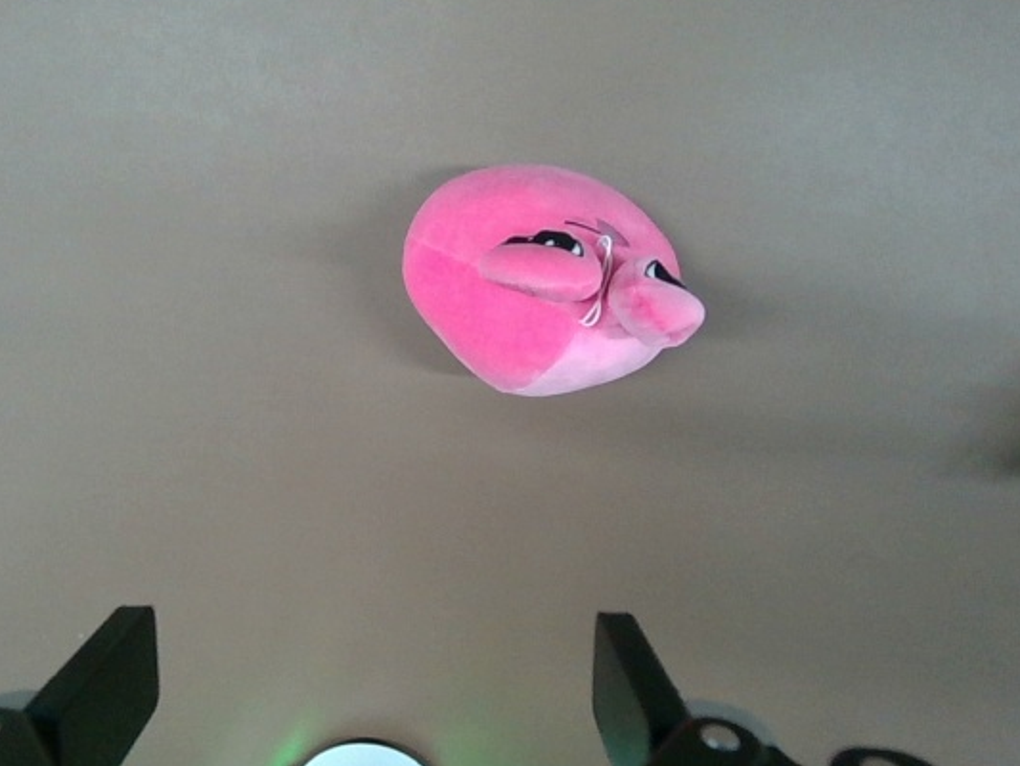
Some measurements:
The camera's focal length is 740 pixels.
the pink toy breadth: 15.3 centimetres
